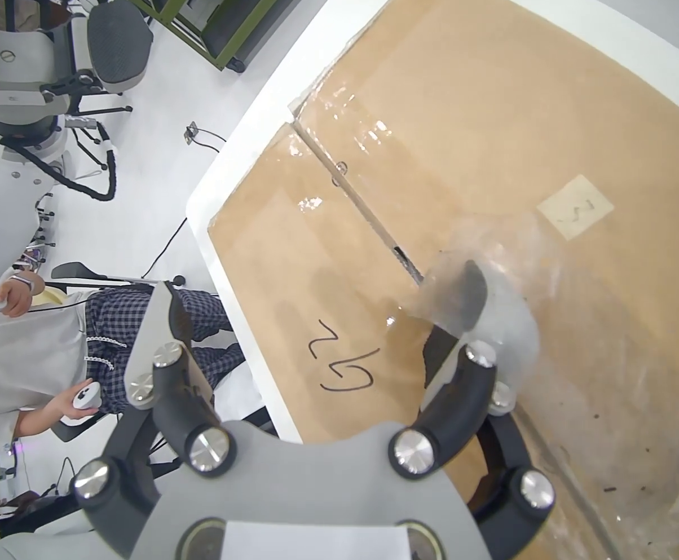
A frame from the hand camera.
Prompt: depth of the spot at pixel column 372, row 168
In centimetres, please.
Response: That's 14.9 cm.

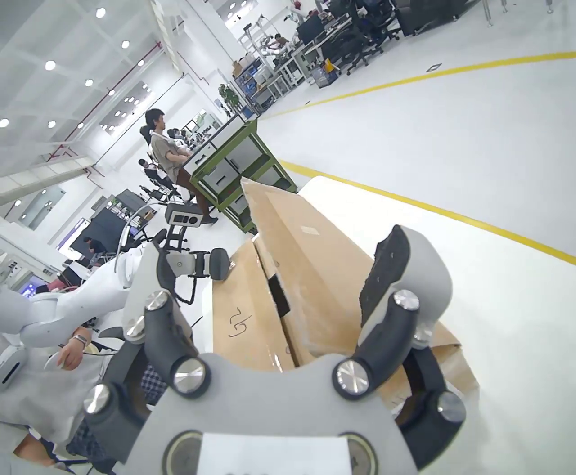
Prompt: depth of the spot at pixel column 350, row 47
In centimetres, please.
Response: That's 351.4 cm.

